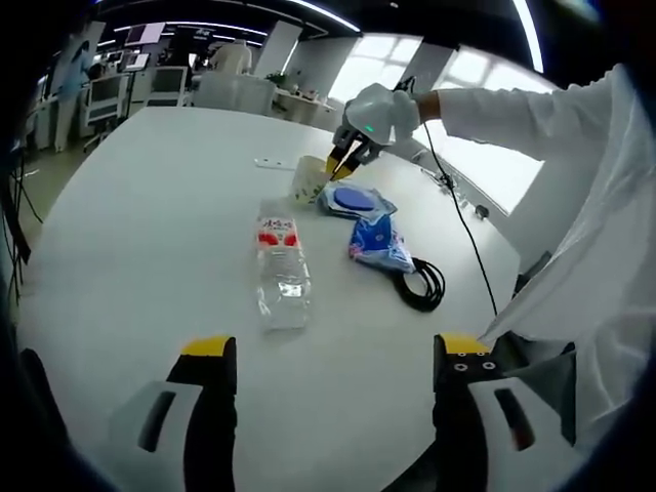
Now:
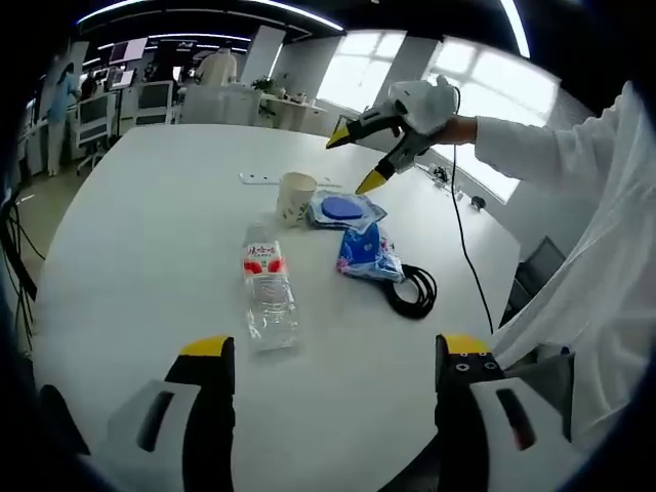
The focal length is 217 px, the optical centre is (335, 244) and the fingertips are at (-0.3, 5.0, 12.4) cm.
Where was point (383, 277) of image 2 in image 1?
[394, 267]
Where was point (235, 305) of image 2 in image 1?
[243, 281]
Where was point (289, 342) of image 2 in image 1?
[302, 322]
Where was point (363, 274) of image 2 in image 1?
[375, 261]
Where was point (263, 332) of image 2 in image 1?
[276, 307]
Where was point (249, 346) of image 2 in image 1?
[259, 324]
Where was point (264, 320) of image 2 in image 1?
[278, 293]
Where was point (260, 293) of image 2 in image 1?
[275, 266]
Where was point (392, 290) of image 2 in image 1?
[402, 281]
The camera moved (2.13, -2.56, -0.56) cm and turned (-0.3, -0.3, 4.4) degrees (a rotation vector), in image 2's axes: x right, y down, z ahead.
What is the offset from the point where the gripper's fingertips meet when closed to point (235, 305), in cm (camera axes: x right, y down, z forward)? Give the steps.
In image 1: (243, 281)
Lens distortion: too large to triangulate
Depth by eye ≈ 23.1 cm
Right of the camera ≈ -12.0 cm
Down from the camera ≈ 7.3 cm
Offset = (right, down, depth) − fingertips = (-12.0, 7.3, 23.1) − (-0.3, 5.0, 12.4) = (-11.7, 2.3, 10.7) cm
Would closing now pinch that exact spot? no
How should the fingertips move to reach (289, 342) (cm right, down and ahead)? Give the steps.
In image 1: (302, 322)
Lens distortion: too large to triangulate
Depth by eye ≈ 21.3 cm
Right of the camera ≈ -5.0 cm
Down from the camera ≈ 10.6 cm
Offset = (right, down, depth) − fingertips = (-5.0, 10.6, 21.3) − (-0.3, 5.0, 12.4) = (-4.7, 5.6, 8.9) cm
Would closing now pinch that exact spot? no
